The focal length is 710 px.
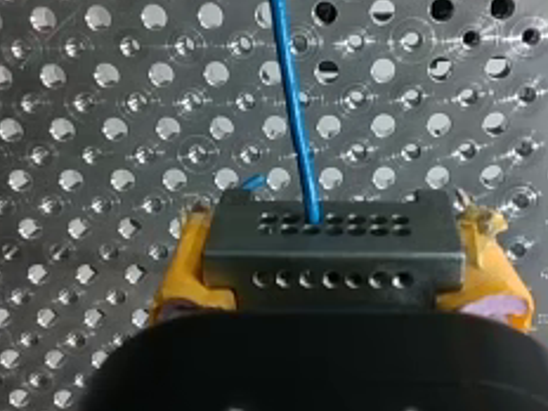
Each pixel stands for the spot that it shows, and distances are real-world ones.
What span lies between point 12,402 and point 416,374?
0.286 metres

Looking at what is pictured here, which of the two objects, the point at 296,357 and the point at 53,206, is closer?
the point at 296,357

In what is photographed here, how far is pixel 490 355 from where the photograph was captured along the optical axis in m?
0.082

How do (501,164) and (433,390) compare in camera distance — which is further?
(501,164)

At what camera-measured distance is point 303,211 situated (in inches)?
5.03

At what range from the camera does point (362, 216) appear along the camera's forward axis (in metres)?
0.125

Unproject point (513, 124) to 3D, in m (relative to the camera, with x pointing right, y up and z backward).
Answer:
(0.094, 0.032, -0.271)

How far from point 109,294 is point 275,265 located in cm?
19.8

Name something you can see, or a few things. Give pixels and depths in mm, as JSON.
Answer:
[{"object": "grey rectangular connector", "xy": [329, 251], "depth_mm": 116}]

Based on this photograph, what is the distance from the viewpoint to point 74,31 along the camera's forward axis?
267mm

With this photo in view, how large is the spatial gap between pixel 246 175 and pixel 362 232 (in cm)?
16.3

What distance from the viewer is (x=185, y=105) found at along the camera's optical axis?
27.3 cm

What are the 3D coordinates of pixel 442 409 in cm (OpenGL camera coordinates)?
(1.8, -2.2, -7.5)

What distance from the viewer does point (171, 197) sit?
286mm

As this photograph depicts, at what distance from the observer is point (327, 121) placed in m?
0.277

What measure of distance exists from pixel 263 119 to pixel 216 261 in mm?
159

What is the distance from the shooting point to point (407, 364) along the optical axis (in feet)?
0.266
